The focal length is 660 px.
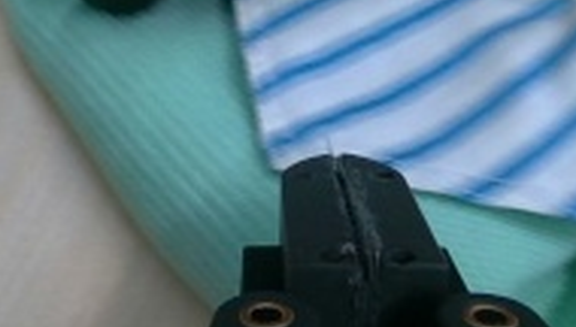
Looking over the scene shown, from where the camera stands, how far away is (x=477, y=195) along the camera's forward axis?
0.134 meters

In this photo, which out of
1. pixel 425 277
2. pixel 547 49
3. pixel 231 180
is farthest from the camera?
pixel 547 49

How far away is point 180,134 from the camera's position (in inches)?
5.36

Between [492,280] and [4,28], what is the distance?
128 mm

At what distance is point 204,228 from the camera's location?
4.71 inches

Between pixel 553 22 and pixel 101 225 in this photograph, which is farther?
pixel 553 22

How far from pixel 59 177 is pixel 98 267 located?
2.3 cm

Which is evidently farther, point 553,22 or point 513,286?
point 553,22

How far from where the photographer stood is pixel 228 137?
0.426ft

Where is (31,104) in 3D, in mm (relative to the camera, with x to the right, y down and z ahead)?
(-60, -14, 153)

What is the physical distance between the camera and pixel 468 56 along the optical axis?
16.1 cm

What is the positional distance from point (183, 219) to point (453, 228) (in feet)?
0.174

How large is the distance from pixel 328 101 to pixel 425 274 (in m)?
0.073

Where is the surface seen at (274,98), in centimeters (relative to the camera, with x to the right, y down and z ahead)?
(-0.3, -1.4, 13.9)

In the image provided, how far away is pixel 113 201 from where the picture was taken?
0.480ft

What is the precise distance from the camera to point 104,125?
0.464 feet

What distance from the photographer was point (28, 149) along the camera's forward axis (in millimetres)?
148

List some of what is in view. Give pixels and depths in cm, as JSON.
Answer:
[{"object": "green cloth", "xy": [119, 92], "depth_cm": 14.2}, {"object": "striped cloth", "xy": [456, 65], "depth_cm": 15.9}]
